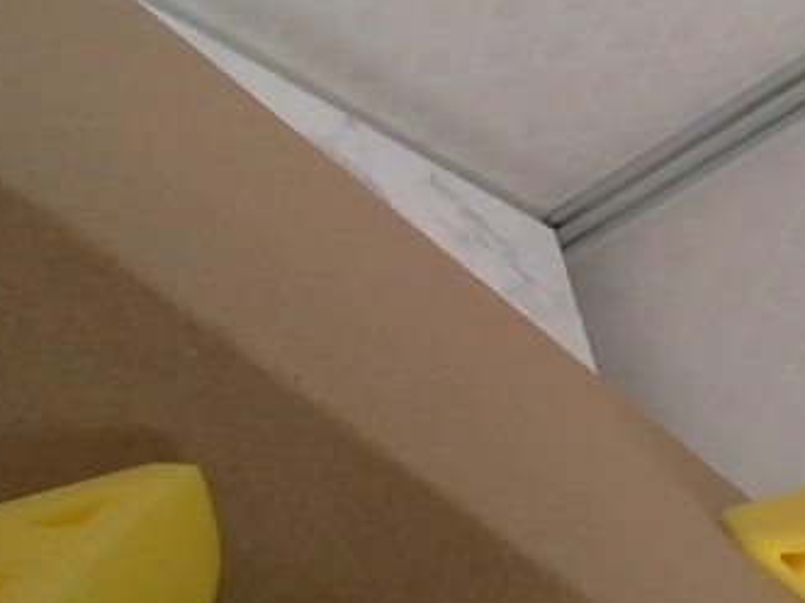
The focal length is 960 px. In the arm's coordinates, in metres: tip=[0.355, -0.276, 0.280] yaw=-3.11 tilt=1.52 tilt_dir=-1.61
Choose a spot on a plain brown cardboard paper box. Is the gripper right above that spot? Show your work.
Plain brown cardboard paper box: pixel (64, 263)
Spot straight below the gripper: (425, 583)
Error right in the picture: about -0.049 m
Error up in the picture: about 0.008 m
Picture right, in the arm's axes = (cos(yaw), sin(yaw)) = (cos(-3.11), sin(-3.11)) = (-1.000, -0.032)
Picture up, in the arm's axes = (-sin(yaw), cos(yaw)) = (0.032, -1.000)
Move = error right * picture right + error up * picture up = -0.049 * (-1.000, -0.032) + 0.008 * (0.032, -1.000) = (0.049, -0.006) m
New position = tip + move = (0.355, -0.276) + (0.049, -0.006) = (0.404, -0.282) m
Length of the move = sqrt(0.049^2 + (-0.006)^2) = 0.049 m
Lined up (within 0.02 m)? 0.049 >= 0.02, so no
